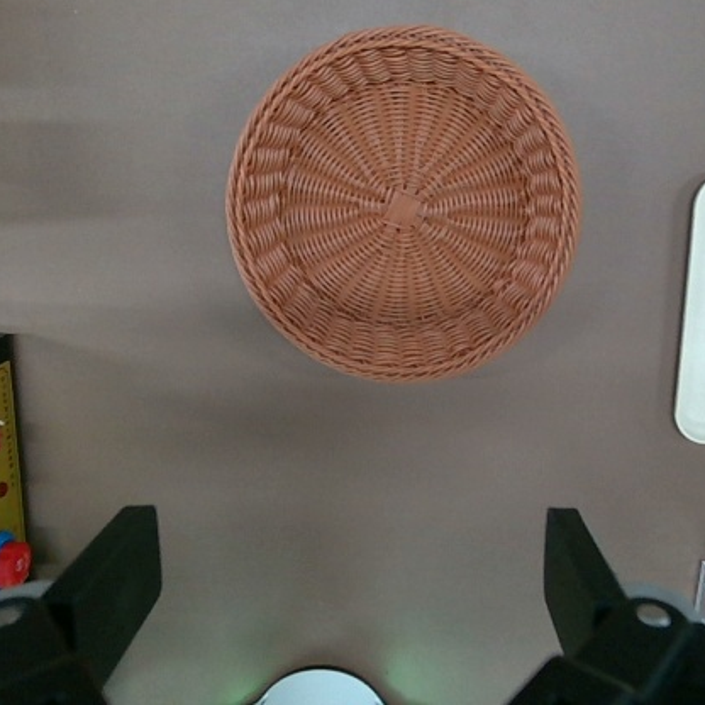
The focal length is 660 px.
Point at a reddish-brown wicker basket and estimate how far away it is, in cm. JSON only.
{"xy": [404, 180], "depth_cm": 58.0}
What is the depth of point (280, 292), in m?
0.577
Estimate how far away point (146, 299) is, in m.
0.615
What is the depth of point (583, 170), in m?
0.593
